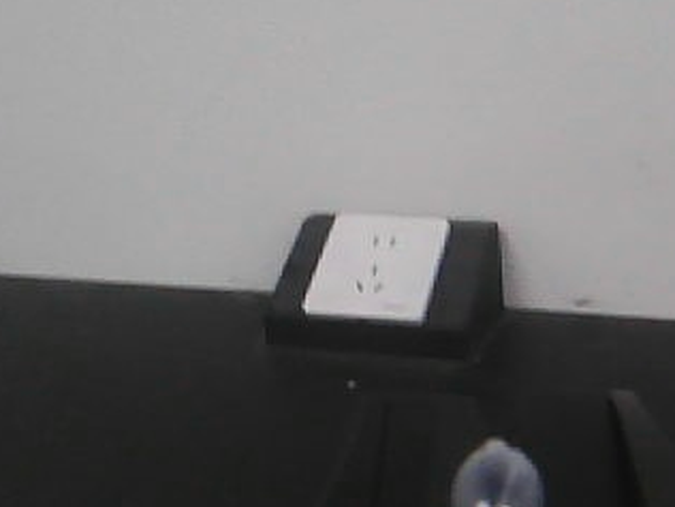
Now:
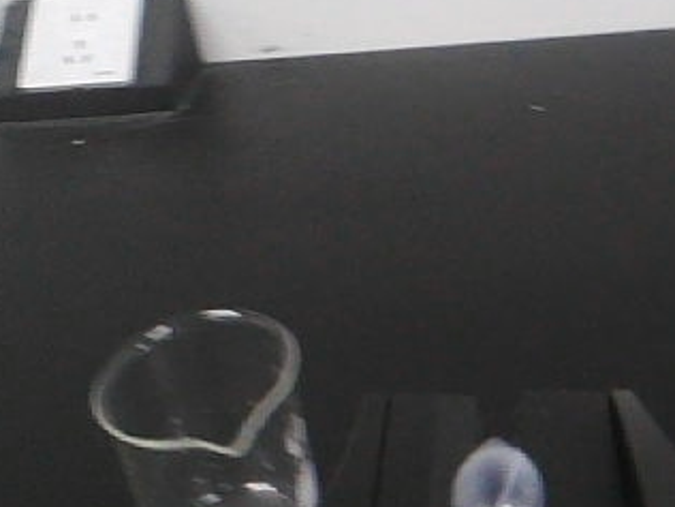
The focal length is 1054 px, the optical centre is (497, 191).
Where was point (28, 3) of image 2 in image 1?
[331, 219]
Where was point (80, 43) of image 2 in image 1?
[375, 270]
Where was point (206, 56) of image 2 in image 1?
[510, 302]
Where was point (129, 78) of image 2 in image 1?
[421, 316]
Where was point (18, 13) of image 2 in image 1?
[317, 229]
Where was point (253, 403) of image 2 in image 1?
out of view
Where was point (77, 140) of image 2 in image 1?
[351, 381]
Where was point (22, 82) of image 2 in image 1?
[307, 304]
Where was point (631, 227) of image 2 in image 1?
out of view
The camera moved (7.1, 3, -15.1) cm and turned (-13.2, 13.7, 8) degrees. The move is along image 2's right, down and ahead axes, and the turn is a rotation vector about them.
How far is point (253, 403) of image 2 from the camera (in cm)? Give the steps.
Match in image 1: out of view, so can't triangulate
Depth: about 43.8 cm
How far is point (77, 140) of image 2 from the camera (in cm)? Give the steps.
Match in image 1: (351, 381)
Lens distortion: small
Corrected for the turn = (351, 381) rotated by (13.2, -13.7, -8) degrees = (98, 177)
Shift in y = 177 - 140 = 37 px
Pixels from centre = 177 - 191 = -14 px
Depth = (focal length * move down - pixels from centre * move ahead) / shift = (1054 * 3 - (-14) * (-15.1)) / 37 = (3162 - 211.4) / 37 = 2950.6 / 37 = 79.7 cm
